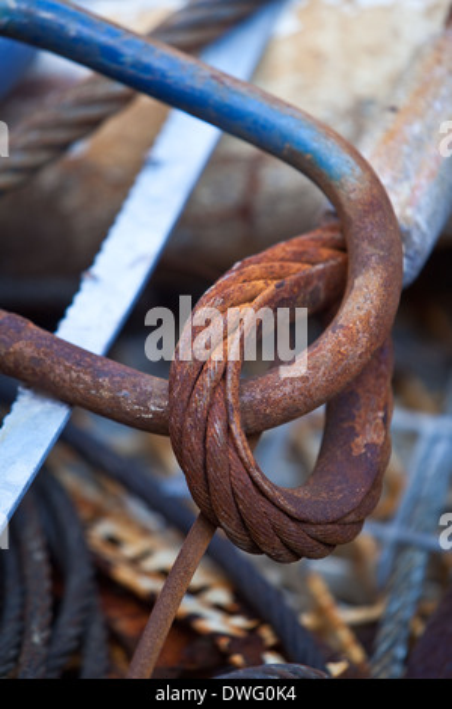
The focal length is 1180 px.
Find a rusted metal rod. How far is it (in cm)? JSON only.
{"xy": [171, 599], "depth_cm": 44.0}
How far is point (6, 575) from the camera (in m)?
0.574
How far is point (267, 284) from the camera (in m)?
0.457
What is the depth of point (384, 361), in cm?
48.9
